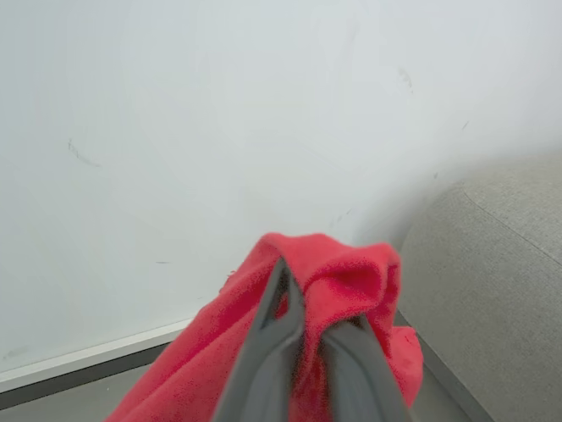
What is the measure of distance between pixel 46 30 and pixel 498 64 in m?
0.634

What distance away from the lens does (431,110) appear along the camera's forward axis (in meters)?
0.654

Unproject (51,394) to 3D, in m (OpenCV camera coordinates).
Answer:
(-0.341, 0.272, 0.607)

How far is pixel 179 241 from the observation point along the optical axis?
0.572 m

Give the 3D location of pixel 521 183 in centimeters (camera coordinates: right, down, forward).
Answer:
(33.1, -3.8, 55.3)

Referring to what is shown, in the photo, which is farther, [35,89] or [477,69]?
[477,69]

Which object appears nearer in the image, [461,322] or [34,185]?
[34,185]

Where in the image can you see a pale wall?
[95, 79]

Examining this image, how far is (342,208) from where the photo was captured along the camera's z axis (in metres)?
0.685

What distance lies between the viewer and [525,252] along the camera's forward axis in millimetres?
477

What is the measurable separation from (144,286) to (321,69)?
381 mm

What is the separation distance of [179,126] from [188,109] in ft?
0.073

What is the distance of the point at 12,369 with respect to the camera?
561 mm

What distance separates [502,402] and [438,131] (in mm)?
420

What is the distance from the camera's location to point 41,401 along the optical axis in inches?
23.59

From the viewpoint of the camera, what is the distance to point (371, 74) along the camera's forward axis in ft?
1.859

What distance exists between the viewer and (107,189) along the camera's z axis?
1.606 feet

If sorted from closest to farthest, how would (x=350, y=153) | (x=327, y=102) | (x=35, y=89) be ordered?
(x=35, y=89)
(x=327, y=102)
(x=350, y=153)
